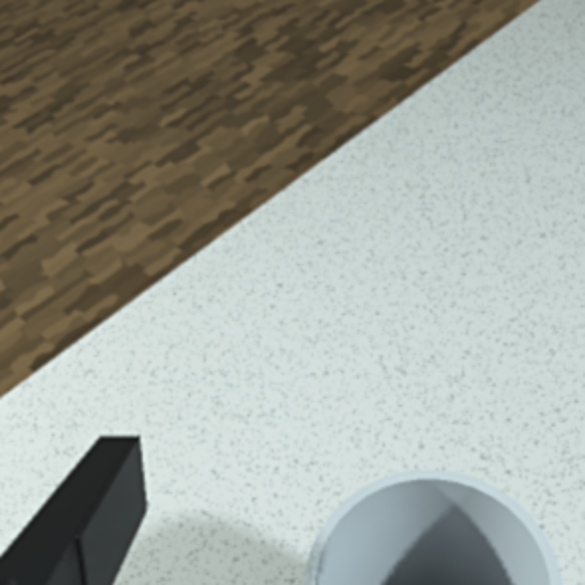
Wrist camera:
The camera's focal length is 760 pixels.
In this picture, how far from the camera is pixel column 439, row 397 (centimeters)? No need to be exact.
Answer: about 35 centimetres
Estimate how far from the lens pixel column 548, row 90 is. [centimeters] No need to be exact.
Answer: about 49 centimetres
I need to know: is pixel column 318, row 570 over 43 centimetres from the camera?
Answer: no
